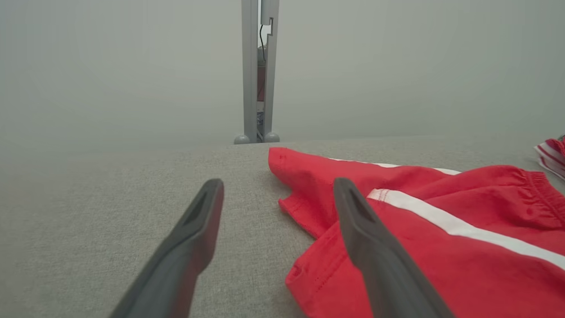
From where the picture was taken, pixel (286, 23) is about 22 inches away.
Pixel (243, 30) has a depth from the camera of 22 inches.
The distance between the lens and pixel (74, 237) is 9 inches.
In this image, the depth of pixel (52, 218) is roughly 9 inches.
